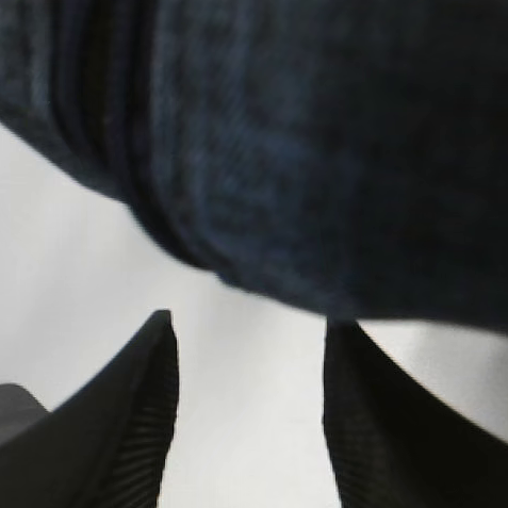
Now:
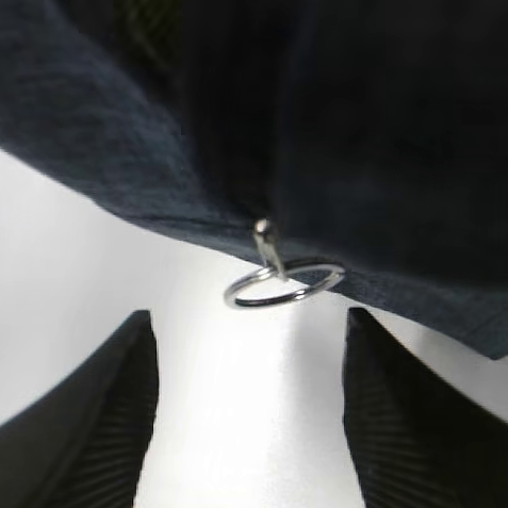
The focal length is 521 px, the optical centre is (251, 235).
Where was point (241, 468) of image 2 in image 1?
[295, 375]
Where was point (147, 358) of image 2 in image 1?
on the gripper
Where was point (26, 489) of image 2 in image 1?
on the gripper
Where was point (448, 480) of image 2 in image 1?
on the gripper
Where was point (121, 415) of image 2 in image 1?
on the gripper
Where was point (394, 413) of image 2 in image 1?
on the gripper
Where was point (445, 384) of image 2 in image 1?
on the gripper
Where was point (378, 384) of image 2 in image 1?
on the gripper
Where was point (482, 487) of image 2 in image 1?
on the gripper
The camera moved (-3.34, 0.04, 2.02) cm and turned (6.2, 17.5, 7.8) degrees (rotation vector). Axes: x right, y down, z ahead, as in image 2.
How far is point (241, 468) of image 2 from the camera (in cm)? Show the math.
Match in image 1: (295, 375)
Lens distortion: small
Corrected for the turn = (295, 375) rotated by (-6.2, -17.5, -7.8) degrees = (157, 444)
Shift in x = 157 - 241 = -84 px
Pixels from centre = 157 - 251 = -94 px
Depth = (focal length * move right - pixels from centre * move ahead) / shift = (521 * (-3.34) - (-94) * 2.02) / (-84) = (-1740.14 - (-189.88)) / (-84) = -1550.26 / (-84) = 18.5 cm
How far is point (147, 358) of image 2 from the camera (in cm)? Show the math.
Match in image 1: it moves with the camera, so can't triangulate
Depth by eye: about 10.8 cm
